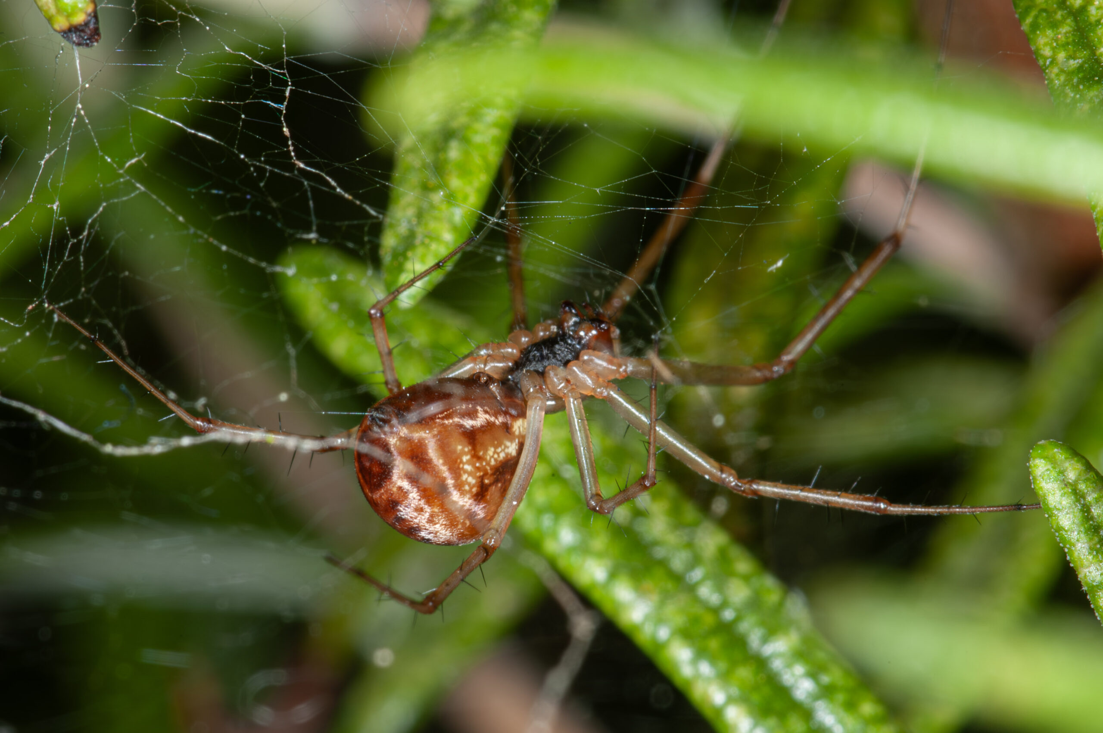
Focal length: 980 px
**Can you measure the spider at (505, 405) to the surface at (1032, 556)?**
0.4 inches

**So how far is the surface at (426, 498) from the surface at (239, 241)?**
0.4 inches

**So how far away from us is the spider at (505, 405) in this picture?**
0.7 inches

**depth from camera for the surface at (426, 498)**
0.7 inches

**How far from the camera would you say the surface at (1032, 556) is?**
0.7 inches

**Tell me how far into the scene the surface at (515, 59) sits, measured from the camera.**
0.6 inches

